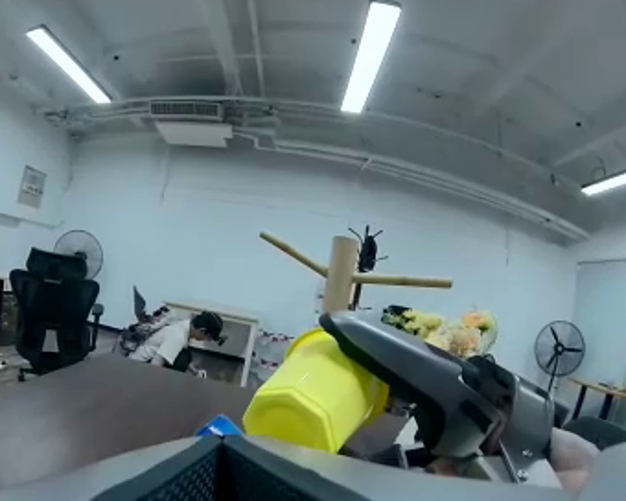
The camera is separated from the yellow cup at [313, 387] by 0.13 m.
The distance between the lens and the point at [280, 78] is 3.19 m.
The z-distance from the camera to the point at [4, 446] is 0.16 m.
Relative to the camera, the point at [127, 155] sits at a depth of 3.49 m.
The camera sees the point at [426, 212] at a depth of 3.90 m.
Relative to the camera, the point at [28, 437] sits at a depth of 0.20 m.
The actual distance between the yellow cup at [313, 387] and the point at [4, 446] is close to 0.44 m.
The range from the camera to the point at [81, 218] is 3.20 m.
